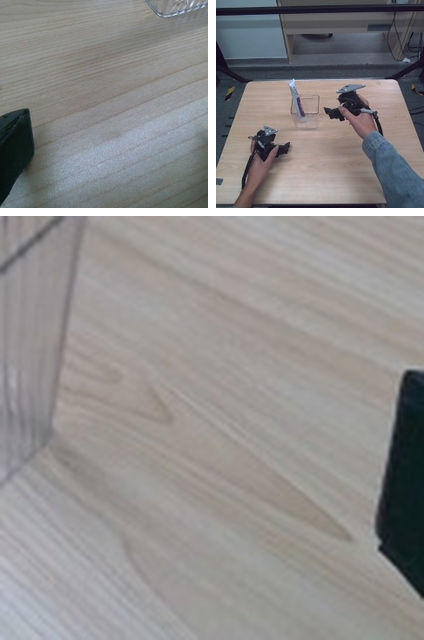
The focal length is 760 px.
Query: Along the viewing direction, how far away is the surface at [71, 330]? Roughly is fine.
Result: 30 centimeters
Query: What is the distance between the camera and the surface at [155, 333]? Roughly is fine.
Result: 31 centimeters
Query: Can you tell how far the surface at [19, 624] is from the camera? Roughly is fine.
Result: 24 centimeters
